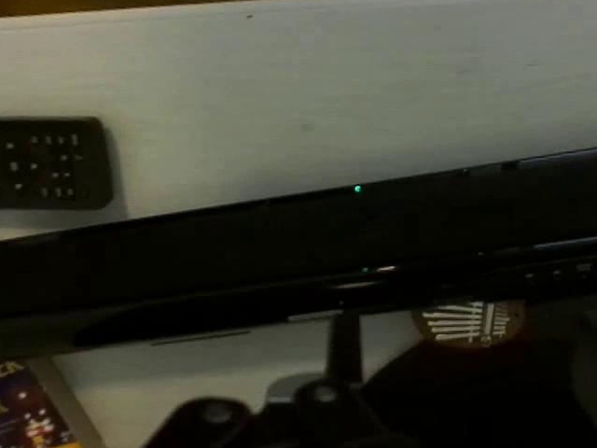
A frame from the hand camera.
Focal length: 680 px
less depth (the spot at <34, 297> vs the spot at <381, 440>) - The spot at <381, 440>.
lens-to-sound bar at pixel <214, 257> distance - 38.0 cm.
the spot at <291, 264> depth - 36.4 cm.
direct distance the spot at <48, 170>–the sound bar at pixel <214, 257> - 12.5 cm.
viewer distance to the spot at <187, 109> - 42.7 cm.
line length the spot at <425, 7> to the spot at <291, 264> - 16.2 cm.
